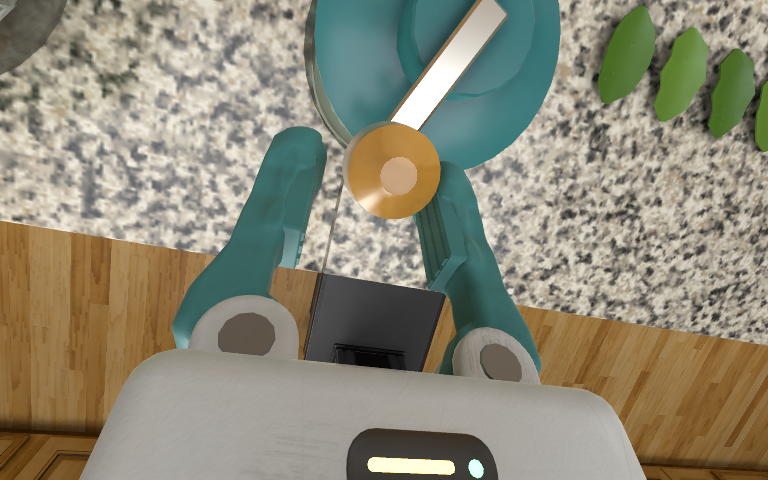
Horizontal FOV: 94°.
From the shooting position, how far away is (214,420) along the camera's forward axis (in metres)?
0.04

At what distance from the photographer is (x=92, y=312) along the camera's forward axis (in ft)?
4.06

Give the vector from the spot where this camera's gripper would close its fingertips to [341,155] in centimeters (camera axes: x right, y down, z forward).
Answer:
(-3.4, -5.5, 20.6)

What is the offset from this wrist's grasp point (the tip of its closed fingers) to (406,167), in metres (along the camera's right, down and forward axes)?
(0.010, 0.003, -0.026)

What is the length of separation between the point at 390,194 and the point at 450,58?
63 millimetres

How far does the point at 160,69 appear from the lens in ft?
0.93

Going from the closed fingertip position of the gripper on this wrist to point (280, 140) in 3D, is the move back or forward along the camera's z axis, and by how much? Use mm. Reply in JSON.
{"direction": "back", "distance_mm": 19}

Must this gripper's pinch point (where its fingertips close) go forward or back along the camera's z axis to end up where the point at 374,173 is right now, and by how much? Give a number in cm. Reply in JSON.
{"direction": "back", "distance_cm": 2.6}

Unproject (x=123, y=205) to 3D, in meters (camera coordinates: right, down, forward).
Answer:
(-0.223, -0.029, 0.310)

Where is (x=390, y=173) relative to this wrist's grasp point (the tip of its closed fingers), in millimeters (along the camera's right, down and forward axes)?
(6, 4, -26)

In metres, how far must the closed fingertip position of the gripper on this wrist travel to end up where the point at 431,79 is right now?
0.04

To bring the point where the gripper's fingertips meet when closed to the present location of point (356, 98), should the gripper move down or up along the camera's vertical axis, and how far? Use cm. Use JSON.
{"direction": "up", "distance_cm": 4.2}

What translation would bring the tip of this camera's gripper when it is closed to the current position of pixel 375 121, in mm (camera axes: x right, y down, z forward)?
(0, -33, 45)

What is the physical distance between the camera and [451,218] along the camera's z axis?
104 mm

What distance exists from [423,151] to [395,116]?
0.04m

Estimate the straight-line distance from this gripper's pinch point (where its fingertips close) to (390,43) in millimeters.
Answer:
70

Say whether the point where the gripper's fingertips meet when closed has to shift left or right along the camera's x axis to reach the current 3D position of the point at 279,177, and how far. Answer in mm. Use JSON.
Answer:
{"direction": "left", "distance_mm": 23}

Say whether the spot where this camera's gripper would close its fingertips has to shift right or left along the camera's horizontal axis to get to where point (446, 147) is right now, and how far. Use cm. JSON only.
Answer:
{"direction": "right", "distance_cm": 3.4}

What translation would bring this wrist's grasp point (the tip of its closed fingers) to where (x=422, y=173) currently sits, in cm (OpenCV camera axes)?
(1.5, 0.4, -2.4)

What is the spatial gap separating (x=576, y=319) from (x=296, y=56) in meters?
1.67
